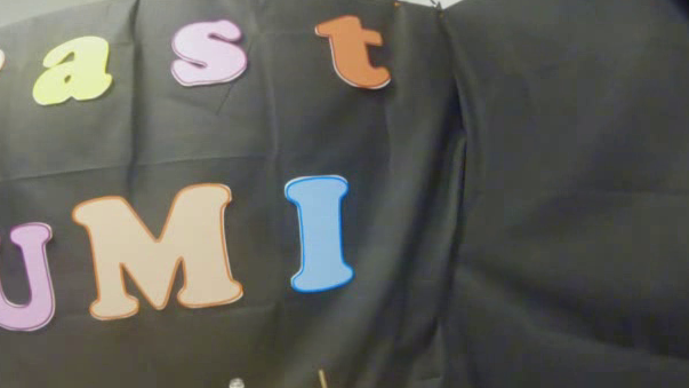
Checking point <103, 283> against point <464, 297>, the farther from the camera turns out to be point <464, 297>.
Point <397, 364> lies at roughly 954 millimeters from the camera.
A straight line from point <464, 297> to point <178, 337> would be 801 millimeters long.
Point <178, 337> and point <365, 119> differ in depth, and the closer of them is point <178, 337>.
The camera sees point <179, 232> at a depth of 784 millimeters.
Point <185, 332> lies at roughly 752 millimeters from the camera.
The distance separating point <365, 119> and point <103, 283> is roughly 848 millimeters.
